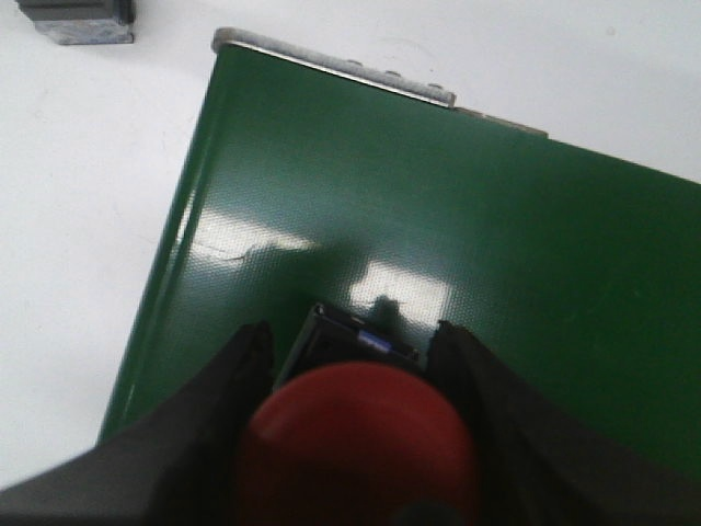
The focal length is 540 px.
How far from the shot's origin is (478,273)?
0.17 m

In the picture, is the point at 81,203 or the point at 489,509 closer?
the point at 489,509

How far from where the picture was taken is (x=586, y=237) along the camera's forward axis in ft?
0.57

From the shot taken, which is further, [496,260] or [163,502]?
[496,260]

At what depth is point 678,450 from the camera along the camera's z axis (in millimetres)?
172

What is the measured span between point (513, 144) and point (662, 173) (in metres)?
0.05

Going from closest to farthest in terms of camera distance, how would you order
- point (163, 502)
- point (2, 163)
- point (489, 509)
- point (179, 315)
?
point (163, 502) < point (489, 509) < point (179, 315) < point (2, 163)

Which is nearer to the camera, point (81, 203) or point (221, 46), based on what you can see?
point (221, 46)

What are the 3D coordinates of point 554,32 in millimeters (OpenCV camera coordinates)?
(94, -95, 250)

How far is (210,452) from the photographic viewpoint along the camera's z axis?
0.267ft

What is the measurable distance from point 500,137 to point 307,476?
12.4cm

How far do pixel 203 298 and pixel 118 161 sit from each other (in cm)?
10.2

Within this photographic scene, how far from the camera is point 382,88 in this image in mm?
173

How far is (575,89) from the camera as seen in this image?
9.79 inches

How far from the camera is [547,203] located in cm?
17.5

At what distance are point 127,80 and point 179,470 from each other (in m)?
0.21

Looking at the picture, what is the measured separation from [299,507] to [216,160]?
0.11 meters

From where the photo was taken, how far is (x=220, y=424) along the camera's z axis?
0.09 metres

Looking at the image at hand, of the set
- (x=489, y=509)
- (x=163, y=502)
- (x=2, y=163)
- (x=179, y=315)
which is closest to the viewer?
(x=163, y=502)

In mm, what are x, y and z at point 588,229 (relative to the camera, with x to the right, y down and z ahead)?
(77, -3, 175)

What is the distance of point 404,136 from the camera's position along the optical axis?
17.3 centimetres

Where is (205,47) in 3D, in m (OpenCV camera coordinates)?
(-0.065, -0.085, 0.240)

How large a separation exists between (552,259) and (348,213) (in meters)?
0.07
